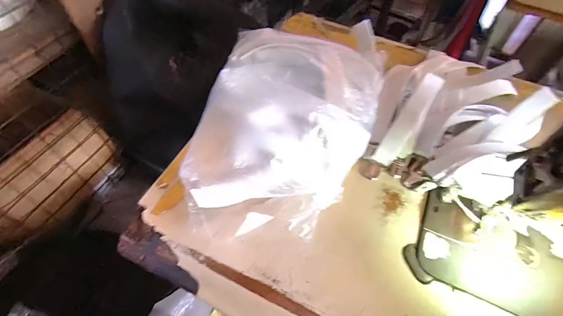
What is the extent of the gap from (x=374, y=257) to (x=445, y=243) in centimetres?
8.6

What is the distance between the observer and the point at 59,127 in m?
0.75

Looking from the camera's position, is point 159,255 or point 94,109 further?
point 94,109

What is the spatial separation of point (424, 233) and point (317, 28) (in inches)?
16.20

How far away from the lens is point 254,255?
340 millimetres

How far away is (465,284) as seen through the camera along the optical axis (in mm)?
330

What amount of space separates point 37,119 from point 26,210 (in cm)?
23.0

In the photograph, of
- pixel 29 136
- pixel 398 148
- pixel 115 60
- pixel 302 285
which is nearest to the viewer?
pixel 302 285

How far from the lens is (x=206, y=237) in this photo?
1.129 feet

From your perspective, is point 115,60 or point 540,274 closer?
point 540,274

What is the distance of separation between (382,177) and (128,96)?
77.5 centimetres

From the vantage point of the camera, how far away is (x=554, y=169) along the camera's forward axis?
271mm

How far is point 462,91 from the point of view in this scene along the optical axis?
460mm

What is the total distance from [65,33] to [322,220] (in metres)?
0.69

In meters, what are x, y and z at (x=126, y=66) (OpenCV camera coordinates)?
(-0.426, -0.251, 0.850)

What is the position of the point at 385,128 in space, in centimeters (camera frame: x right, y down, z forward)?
(13.9, -3.9, 41.4)

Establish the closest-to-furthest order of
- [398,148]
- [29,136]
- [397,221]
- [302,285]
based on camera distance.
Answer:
1. [302,285]
2. [397,221]
3. [398,148]
4. [29,136]

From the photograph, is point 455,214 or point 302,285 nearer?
point 302,285

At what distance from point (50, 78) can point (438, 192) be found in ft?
2.64

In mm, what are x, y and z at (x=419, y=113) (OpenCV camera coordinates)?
(184, -59, 413)

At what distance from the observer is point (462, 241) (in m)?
0.36

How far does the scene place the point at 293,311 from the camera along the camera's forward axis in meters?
0.31

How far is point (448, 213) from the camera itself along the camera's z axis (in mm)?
375
